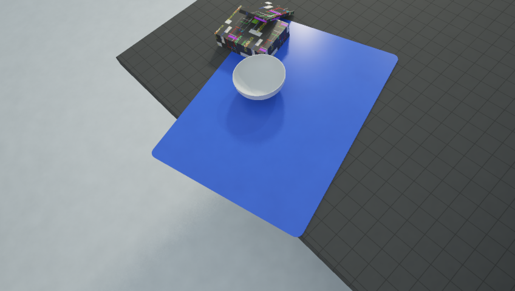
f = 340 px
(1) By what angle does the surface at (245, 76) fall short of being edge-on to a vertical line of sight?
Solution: approximately 50°
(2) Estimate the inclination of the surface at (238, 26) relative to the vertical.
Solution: approximately 90°
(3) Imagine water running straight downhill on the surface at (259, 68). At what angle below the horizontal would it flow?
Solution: approximately 41°
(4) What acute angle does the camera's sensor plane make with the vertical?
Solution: approximately 61°
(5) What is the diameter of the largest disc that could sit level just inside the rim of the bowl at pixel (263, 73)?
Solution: approximately 0.098 m
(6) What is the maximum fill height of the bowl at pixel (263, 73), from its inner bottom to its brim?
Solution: approximately 0.037 m
